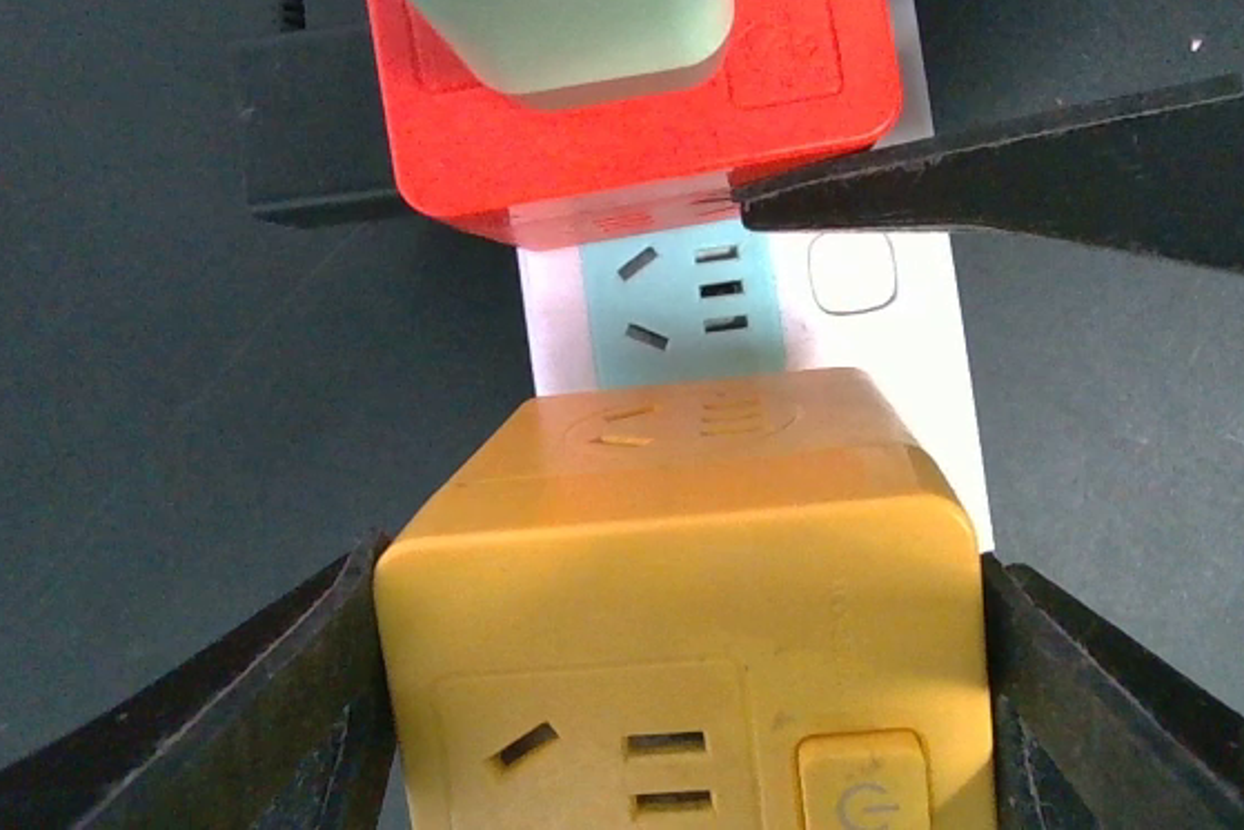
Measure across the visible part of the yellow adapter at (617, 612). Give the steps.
Real span ≈ 5.7 cm
Edge pixels: (382, 623), (980, 596)
Apparent span = √((980 − 382)² + (623 − 596)²) = 599 px
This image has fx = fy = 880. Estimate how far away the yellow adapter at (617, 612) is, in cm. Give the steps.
Distance from the camera = focal length × real span / apparent span = 880 × 5.7 / 599 = 8.4 cm
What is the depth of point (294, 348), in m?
0.213
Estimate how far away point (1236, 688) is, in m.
0.193
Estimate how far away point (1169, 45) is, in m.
0.191
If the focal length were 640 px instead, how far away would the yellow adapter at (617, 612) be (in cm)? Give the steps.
Distance from the camera = focal length × real span / apparent span = 640 × 5.7 / 599 = 6.1 cm
